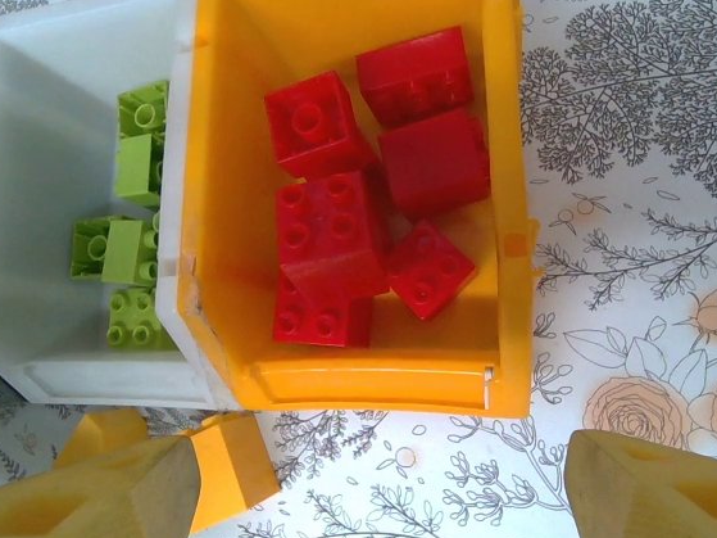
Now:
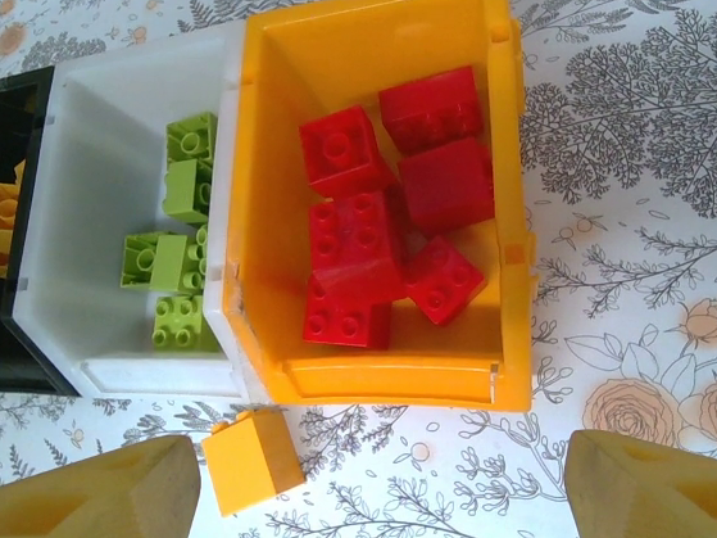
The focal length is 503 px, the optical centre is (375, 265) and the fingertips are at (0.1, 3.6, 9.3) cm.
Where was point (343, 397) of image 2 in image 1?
[319, 402]
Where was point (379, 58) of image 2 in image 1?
[355, 16]
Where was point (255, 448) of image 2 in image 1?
[223, 457]
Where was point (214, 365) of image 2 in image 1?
[175, 367]
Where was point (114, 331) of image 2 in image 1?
[64, 329]
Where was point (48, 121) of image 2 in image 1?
out of view
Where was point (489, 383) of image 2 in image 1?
[483, 386]
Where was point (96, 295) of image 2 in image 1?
[41, 289]
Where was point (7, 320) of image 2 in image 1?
out of view
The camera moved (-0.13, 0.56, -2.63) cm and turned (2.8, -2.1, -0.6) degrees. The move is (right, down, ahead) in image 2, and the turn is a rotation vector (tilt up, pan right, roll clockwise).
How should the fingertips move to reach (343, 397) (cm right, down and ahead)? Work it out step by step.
Match in image 1: (319, 402)
Lens distortion: small
With the camera's turn undone = (319, 402) rotated by (-2.8, 2.1, 0.6) degrees = (335, 428)
Parallax in y = 428 - 397 = 31 px
Pixels from centre = 428 - 265 = 163 px
Depth = (focal length * move down - pixels from centre * move ahead) / parallax = (503 * 0.56 - 163 * (-2.63)) / 31 = (281.68 - (-428.69)) / 31 = 710.37 / 31 = 22.9 cm
Right of the camera = (x - centre x) * depth / focal length = (343 - 375) * 22.9 / 503 = -1.5 cm
Down from the camera = (y - centre y) * depth / focal length = (397 - 265) * 22.9 / 503 = 6.0 cm
From the fingertips = (right, down, depth) - fingertips = (-1.5, 6.0, 22.9) - (0.1, 3.6, 9.3) = (-1.6, 2.4, 13.6) cm
If I closed now, would that point be between the fingertips? no
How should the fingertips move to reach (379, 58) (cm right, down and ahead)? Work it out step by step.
Match in image 1: (355, 16)
Lens distortion: small, but the shift is too small to rely on once the turn is undone
Estimated depth: about 24.5 cm
Right of the camera = (x - centre x) * depth / focal length = (379 - 375) * 24.5 / 503 = 0.2 cm
Down from the camera = (y - centre y) * depth / focal length = (58 - 265) * 24.5 / 503 = -10.1 cm
From the fingertips = (right, down, depth) - fingertips = (0.2, -10.1, 24.5) - (0.1, 3.6, 9.3) = (0.1, -13.7, 15.2) cm
If I closed now, would that point be between the fingertips? no
